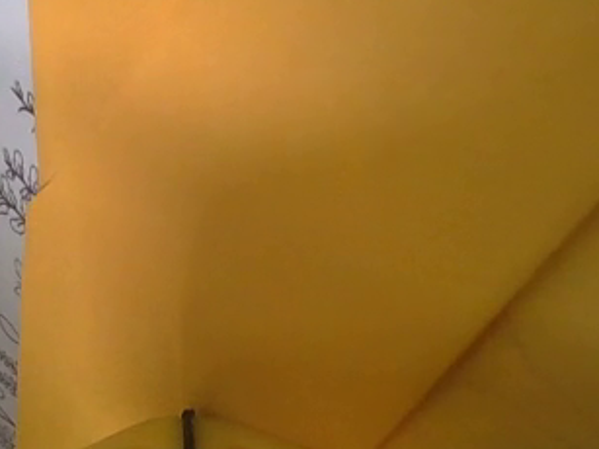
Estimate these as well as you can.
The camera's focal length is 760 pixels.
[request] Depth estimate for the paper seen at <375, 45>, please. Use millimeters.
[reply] 60 millimeters
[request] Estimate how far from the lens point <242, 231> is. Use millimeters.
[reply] 77 millimeters
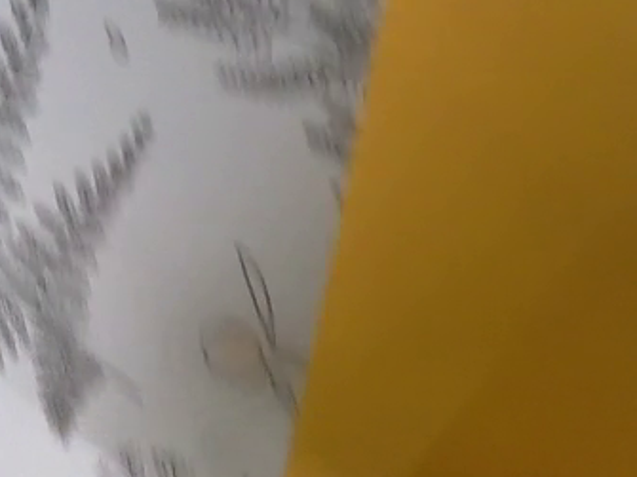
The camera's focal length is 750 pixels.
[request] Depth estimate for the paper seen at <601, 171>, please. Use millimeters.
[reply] 78 millimeters
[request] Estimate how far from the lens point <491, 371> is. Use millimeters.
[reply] 86 millimeters
